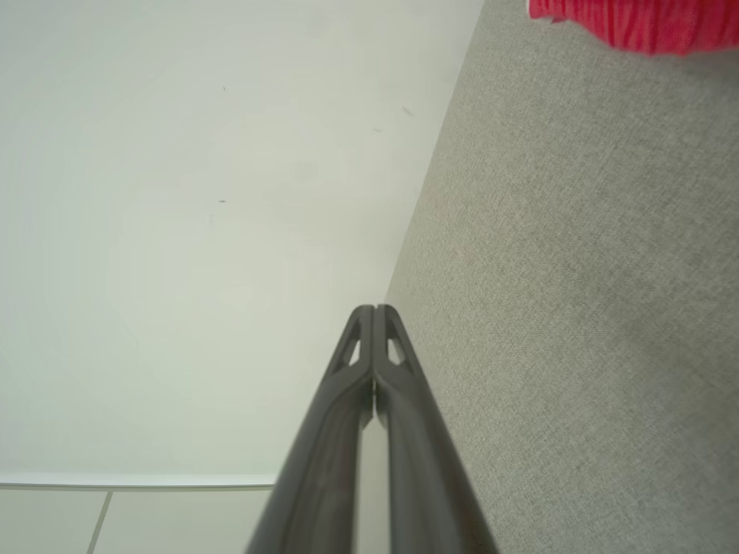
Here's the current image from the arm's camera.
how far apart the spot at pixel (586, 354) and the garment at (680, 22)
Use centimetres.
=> about 11.3 centimeters
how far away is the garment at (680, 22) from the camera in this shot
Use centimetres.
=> about 7.3 centimeters
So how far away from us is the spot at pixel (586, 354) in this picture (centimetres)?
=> about 14.5 centimeters
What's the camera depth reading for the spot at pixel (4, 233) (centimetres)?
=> about 56.4 centimeters
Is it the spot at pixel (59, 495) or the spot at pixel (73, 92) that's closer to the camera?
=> the spot at pixel (73, 92)
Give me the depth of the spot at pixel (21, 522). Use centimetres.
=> about 70.4 centimeters
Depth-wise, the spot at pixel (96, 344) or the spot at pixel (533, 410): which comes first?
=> the spot at pixel (533, 410)
